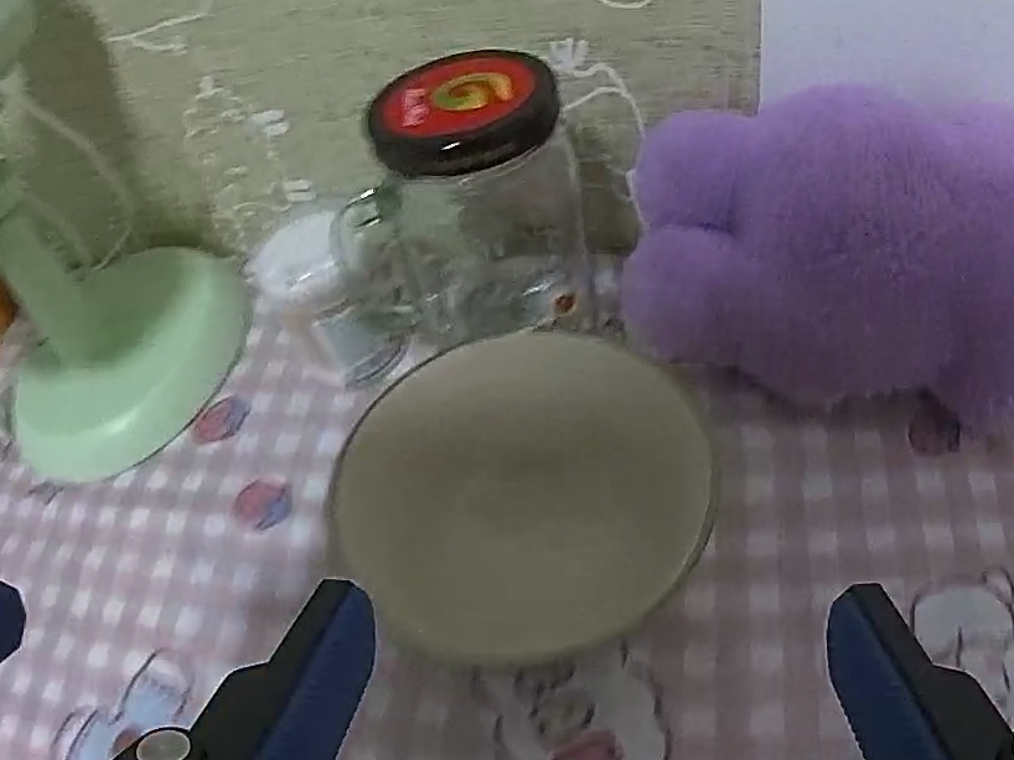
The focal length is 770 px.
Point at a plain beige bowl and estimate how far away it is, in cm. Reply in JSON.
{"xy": [526, 490], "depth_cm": 28.1}
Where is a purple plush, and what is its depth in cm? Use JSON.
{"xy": [836, 243], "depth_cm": 28.1}
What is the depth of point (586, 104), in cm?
34.5
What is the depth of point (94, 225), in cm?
43.3
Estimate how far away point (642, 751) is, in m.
0.247
